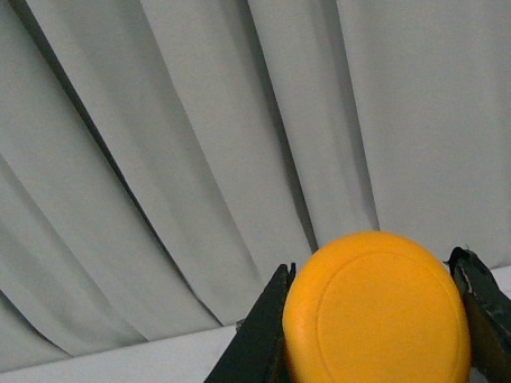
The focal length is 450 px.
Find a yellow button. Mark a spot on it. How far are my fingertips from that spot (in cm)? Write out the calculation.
Where the fingertips would meet: pixel (354, 271), depth: about 10.0 cm
Yellow button: pixel (376, 325), depth: about 7.9 cm
Ahead = object depth - fingertip depth = 7.9 - 10.0 = -2.1 cm
Right of the fingertips: about 0.2 cm
Down from the fingertips: about 0.5 cm
Distance = sqrt(ahead^2 + right^2 + down^2) = sqrt((-2.1)^2 + 0.2^2 + 0.5^2) = 2.2 cm
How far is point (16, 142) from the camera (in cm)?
42.6
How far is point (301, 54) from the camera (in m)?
0.377
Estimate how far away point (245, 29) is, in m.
0.380
